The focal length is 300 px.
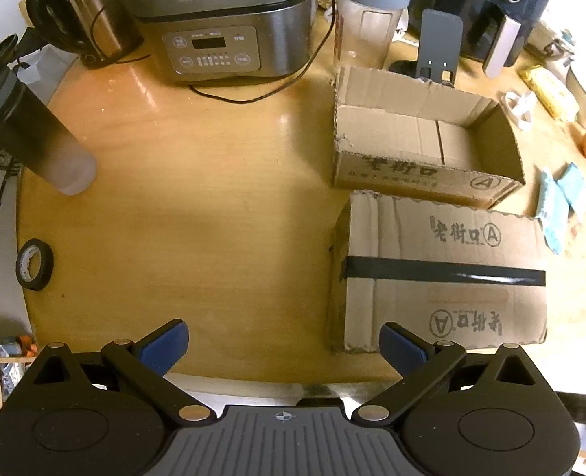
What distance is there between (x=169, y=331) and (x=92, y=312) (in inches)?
10.85

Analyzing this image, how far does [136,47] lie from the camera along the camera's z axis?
426mm

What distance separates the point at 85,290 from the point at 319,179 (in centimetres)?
31.6

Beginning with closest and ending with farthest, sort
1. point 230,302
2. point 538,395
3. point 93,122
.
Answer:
point 538,395 < point 230,302 < point 93,122

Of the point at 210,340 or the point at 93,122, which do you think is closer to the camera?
the point at 210,340

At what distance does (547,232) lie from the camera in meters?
0.319

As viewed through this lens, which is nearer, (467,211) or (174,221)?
(467,211)

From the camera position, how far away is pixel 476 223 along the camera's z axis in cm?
24.7

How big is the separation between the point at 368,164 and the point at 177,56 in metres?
0.264

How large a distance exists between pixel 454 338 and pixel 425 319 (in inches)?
1.30

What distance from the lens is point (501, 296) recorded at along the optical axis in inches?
9.05

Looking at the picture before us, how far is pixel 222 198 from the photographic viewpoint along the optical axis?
0.343 metres

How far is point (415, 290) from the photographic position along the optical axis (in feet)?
0.760

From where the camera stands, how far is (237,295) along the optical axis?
31.2 cm

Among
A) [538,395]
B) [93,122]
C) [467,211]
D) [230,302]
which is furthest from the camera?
[93,122]

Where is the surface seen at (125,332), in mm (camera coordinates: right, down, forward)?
(-192, 103, 302)

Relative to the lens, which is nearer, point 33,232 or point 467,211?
point 467,211

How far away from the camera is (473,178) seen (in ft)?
0.920

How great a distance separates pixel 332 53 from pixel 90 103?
39.6 cm

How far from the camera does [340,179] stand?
1.087 feet

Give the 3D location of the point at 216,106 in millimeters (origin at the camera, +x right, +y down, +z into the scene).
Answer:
(-101, -180, 381)

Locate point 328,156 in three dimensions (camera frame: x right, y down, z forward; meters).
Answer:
(0.042, -0.098, 0.356)

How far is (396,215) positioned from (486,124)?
0.239 meters
